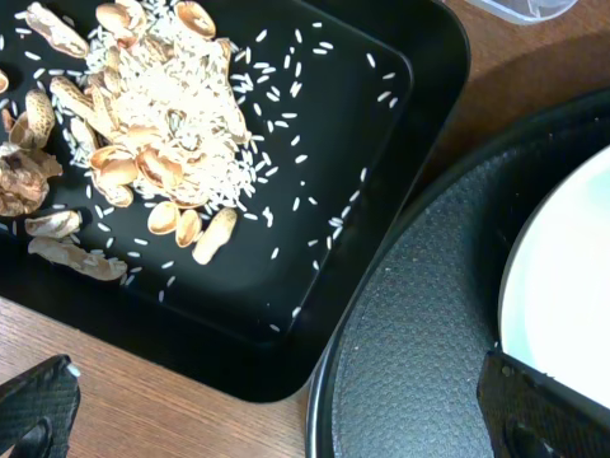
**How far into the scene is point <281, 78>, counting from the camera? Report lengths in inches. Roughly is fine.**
8 inches

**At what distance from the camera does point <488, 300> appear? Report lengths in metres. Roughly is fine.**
0.23 metres

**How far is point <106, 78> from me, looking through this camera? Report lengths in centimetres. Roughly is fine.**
18 centimetres

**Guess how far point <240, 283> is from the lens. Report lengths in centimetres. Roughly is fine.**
22 centimetres

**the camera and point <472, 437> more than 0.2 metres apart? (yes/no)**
Yes

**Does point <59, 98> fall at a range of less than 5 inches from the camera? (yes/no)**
No

